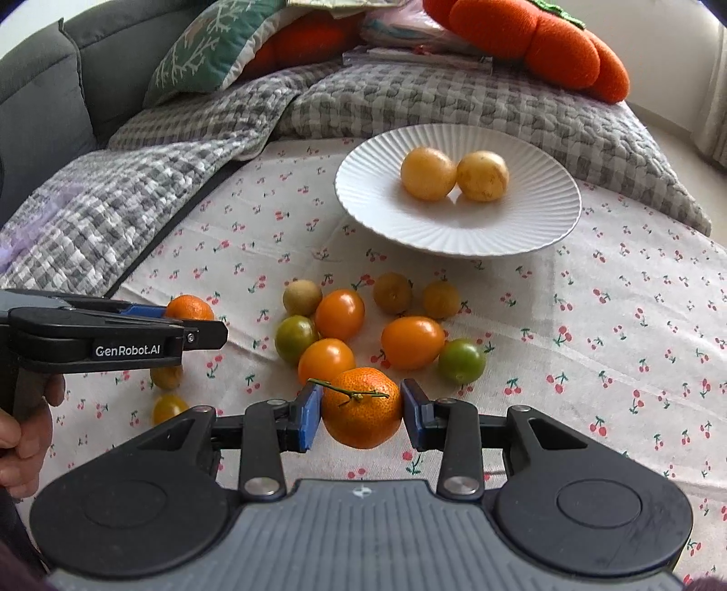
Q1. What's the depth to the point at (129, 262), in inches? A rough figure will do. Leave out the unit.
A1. 12

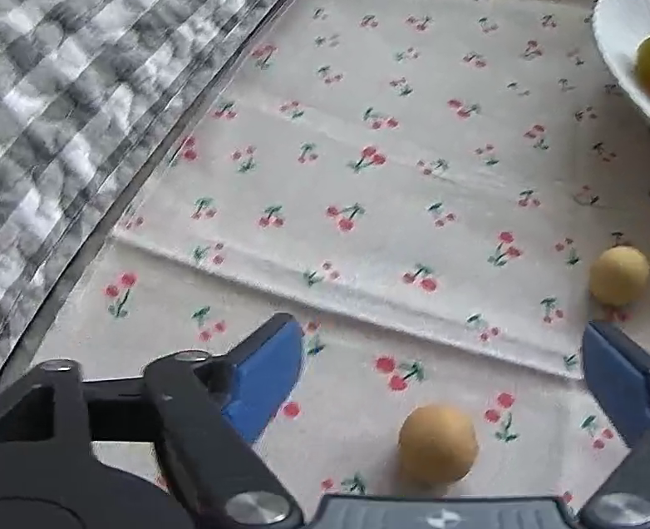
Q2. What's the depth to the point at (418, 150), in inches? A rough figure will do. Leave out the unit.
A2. 11

